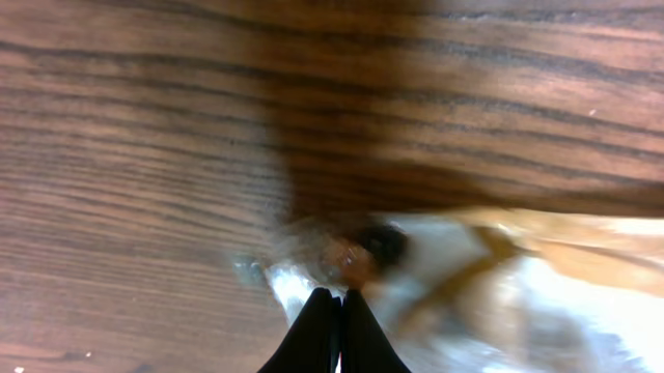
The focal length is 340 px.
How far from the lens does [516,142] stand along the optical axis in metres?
0.075

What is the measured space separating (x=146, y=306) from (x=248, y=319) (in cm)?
4.1

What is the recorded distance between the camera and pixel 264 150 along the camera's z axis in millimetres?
83

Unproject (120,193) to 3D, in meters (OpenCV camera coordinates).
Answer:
(-0.062, 0.002, 0.097)

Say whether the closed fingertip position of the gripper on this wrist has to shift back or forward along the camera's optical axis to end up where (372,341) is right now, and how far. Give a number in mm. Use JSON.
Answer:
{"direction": "back", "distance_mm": 31}

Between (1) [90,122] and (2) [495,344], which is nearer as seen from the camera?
(1) [90,122]

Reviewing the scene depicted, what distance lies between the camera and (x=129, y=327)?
146 mm

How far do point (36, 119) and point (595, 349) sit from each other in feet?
0.557

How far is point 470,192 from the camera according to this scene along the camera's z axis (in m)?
0.083

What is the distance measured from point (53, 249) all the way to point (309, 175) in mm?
100

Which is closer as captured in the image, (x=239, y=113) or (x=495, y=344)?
(x=239, y=113)

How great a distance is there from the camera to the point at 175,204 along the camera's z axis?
97 millimetres

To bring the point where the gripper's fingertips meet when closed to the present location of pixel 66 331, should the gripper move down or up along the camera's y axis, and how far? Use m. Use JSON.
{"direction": "down", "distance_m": 0.033}

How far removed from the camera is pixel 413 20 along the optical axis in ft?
0.204

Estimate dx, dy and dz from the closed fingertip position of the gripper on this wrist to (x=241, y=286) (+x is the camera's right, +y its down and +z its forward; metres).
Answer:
(-0.031, 0.001, 0.023)

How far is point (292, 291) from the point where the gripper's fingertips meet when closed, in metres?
0.019

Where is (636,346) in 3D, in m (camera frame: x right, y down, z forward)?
(0.091, 0.048, 0.100)

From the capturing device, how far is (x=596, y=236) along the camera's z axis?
0.276ft

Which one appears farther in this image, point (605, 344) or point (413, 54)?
point (605, 344)

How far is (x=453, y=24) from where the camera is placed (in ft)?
0.203

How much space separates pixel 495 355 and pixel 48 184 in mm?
147

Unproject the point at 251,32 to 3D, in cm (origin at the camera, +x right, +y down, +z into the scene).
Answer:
(-1.6, -3.1, 6.7)

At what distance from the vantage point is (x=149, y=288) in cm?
12.5

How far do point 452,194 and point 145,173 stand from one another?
8.1 centimetres
